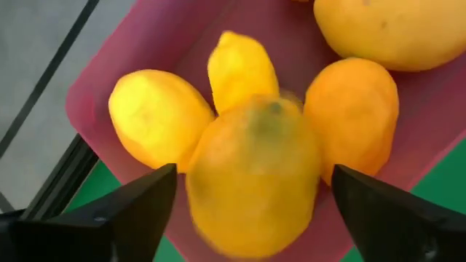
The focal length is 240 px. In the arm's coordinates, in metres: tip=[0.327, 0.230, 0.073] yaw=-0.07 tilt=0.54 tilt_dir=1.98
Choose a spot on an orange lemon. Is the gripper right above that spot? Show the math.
Orange lemon: at (255, 175)
Going straight down, the gripper lands at: (256, 174)
Offset right in the picture ≈ 0.001 m
Offset up in the picture ≈ 0.000 m
Picture right, in the arm's axes = (cos(yaw), sin(yaw)) = (cos(-0.07), sin(-0.07)) = (0.998, -0.070)
Picture up, in the arm's axes = (-sin(yaw), cos(yaw)) = (0.070, 0.998)
Move = offset right * picture right + offset up * picture up = 0.001 * (0.998, -0.070) + 0.000 * (0.070, 0.998) = (0.001, 0.000) m
Goal = tip + move = (0.327, 0.230) + (0.001, 0.000) = (0.328, 0.230) m
Length of the move = sqrt(0.001^2 + 0.000^2) = 0.001 m
Lined up (within 0.02 m)? 0.001 < 0.02, so yes
